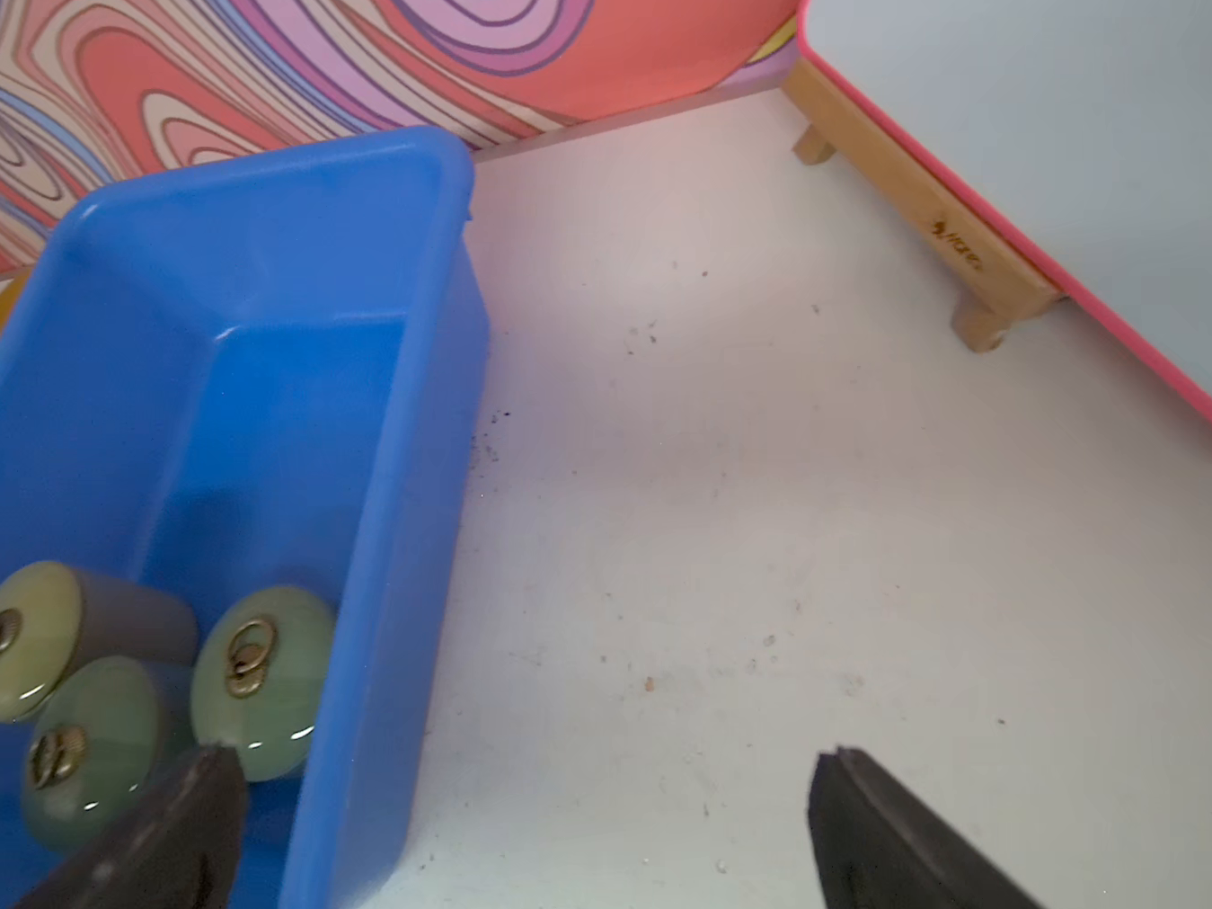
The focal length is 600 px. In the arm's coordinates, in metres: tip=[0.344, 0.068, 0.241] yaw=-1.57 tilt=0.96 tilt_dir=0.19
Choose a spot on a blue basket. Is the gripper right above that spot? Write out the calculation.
Blue basket: at (216, 432)
Where the gripper would land: (668, 776)
Gap right in the image ≈ -0.323 m
Gap up in the image ≈ 0.217 m
Image right, in the arm's axes = (cos(yaw), sin(yaw)) = (cos(-1.57), sin(-1.57)) = (0.001, -1.000)
Image up, in the arm's axes = (-sin(yaw), cos(yaw)) = (1.000, 0.001)
Move = gap right × image right + gap up × image up = -0.323 × (0.001, -1.000) + 0.217 × (1.000, 0.001) = (0.217, 0.323) m
Target = tip + move = (0.344, 0.068) + (0.217, 0.323) = (0.561, 0.391) m
Distance to move = √(0.217² + 0.323²) = 0.389 m
Lined up (within 0.02 m)? 0.389 ≥ 0.02, so no
